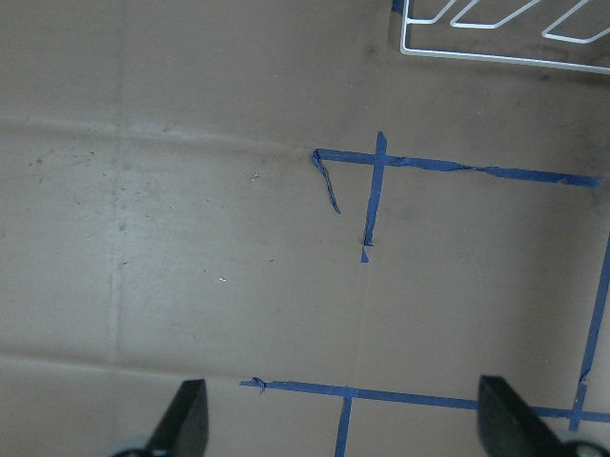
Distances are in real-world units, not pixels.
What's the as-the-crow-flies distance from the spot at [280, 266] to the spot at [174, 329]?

12.9 cm

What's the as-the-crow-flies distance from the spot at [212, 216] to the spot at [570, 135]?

35.5 cm

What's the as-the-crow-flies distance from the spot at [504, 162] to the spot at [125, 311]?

40.6 cm

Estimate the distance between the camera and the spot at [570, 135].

42.3 cm

